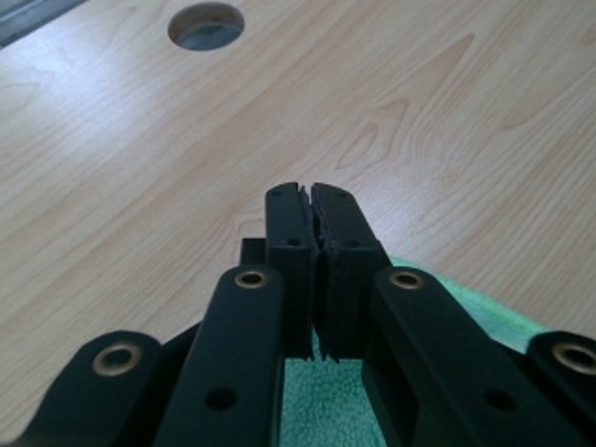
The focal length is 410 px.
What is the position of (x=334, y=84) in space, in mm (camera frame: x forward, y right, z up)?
(232, 20, 79)

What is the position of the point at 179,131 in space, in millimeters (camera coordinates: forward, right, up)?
(216, -64, 50)

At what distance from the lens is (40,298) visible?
0.169 metres

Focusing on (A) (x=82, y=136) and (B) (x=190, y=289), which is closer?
(B) (x=190, y=289)

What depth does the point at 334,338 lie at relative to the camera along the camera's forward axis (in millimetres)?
87

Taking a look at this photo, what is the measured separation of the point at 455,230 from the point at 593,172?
3.09 inches

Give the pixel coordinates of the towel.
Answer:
[323,399]

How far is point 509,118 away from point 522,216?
61 mm

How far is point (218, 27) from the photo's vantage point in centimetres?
26.6

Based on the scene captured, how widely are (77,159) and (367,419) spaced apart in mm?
186

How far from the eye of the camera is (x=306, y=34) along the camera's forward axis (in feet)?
0.833

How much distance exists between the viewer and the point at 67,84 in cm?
23.4

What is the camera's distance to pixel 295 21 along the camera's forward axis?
10.23 inches

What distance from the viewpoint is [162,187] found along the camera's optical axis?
19.8 centimetres

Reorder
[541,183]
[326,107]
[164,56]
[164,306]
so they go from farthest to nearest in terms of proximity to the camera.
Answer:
[164,56] → [326,107] → [541,183] → [164,306]

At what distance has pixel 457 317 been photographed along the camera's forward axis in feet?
0.218

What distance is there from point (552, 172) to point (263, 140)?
0.470 ft

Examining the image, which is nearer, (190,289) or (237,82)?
(190,289)
